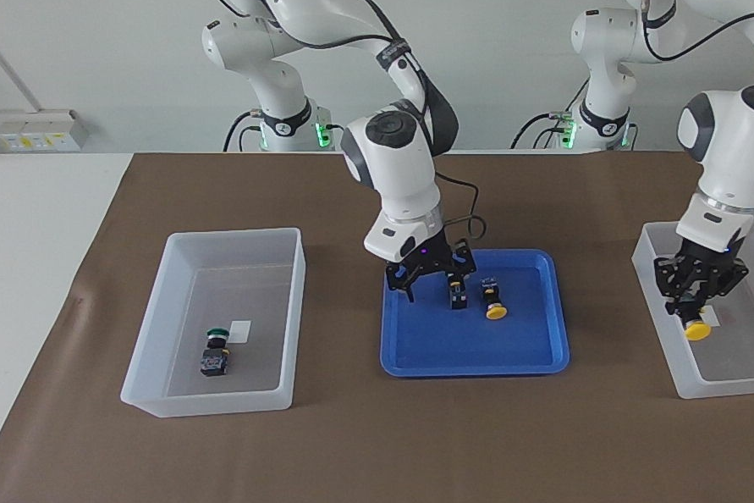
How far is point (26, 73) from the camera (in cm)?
171.0
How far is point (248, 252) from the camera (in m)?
1.054
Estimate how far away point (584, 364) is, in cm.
93.8
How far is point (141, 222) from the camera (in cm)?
110.5
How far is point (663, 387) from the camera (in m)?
0.913
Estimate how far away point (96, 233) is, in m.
1.079
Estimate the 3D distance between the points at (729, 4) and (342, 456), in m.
0.887
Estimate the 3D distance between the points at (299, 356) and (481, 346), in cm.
32.8
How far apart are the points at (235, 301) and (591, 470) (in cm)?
70.5
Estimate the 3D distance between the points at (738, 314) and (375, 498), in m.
0.748
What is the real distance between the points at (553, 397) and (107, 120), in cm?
187.7
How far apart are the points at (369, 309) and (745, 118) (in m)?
0.684
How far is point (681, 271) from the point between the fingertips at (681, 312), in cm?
10.1
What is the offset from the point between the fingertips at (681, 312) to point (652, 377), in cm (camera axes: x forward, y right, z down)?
8.9, -1.2, 12.6
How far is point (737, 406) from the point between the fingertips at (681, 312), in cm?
22.0
